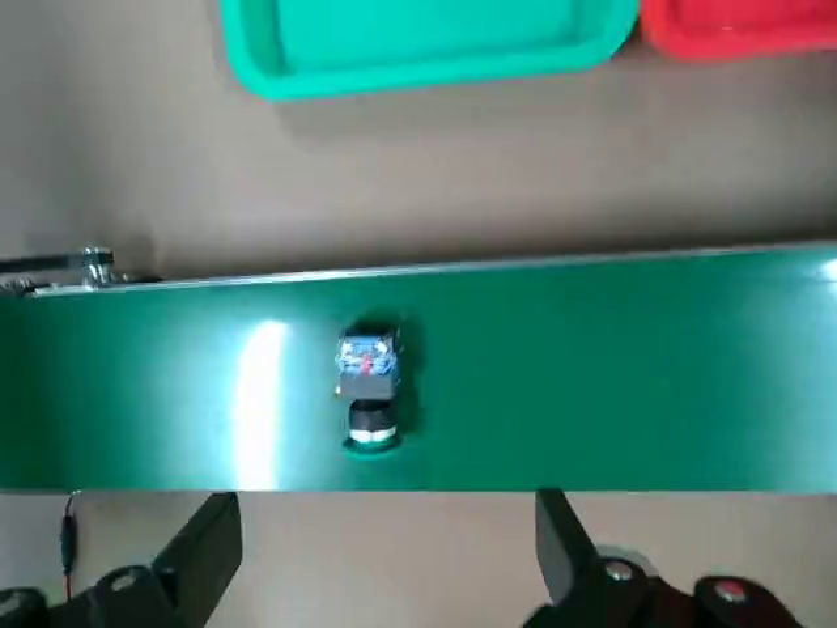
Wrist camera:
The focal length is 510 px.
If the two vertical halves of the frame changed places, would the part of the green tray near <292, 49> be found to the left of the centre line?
No.
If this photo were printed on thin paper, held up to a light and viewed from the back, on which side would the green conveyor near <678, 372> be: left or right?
Left.
